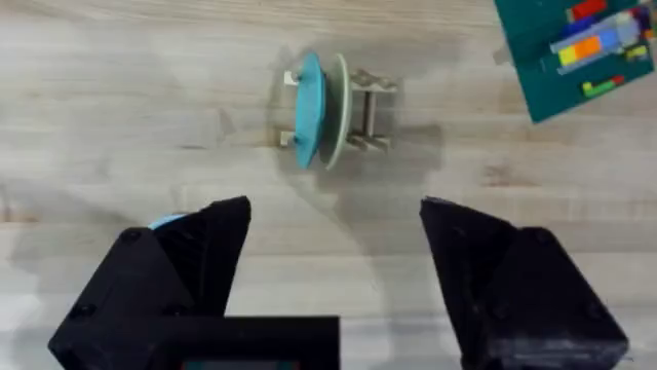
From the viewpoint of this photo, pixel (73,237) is 45cm away.
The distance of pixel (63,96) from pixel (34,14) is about 9cm.
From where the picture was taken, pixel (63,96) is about 41cm away.
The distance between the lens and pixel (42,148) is 42cm.
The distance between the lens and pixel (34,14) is 40cm.
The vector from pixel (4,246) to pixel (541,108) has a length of 66cm.
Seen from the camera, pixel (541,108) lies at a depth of 45cm.
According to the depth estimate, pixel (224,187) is 45cm from the camera.
